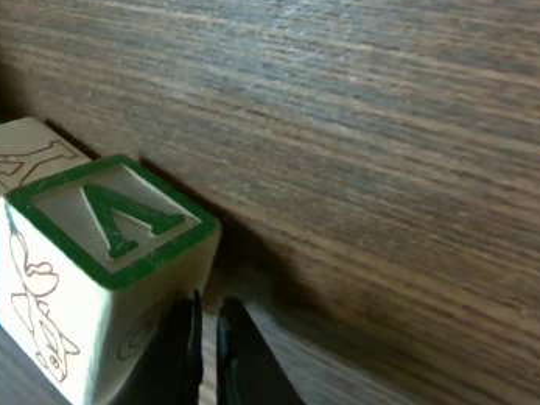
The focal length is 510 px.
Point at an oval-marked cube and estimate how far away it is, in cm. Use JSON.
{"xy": [108, 239], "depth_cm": 8.7}
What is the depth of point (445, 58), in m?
0.070
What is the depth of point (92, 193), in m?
0.096
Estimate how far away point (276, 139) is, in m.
0.089
